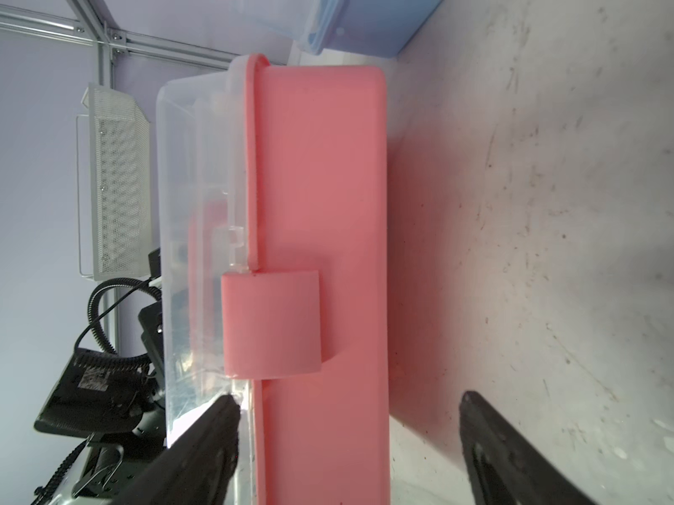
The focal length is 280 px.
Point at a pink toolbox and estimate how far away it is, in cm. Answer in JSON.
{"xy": [272, 137], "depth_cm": 13.8}
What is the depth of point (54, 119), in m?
0.603
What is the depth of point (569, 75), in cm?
11.8
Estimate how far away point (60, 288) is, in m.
0.614
